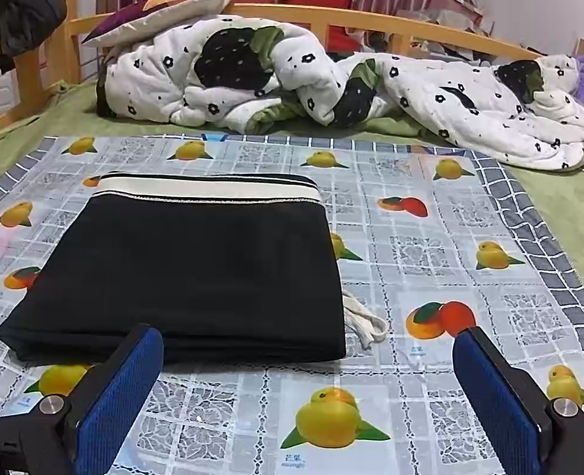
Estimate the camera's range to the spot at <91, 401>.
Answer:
7.2 cm
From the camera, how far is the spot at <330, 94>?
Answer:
68.3 cm
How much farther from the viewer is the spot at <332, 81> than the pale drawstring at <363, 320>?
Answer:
29.7 cm
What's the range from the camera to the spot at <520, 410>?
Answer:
6.7 cm
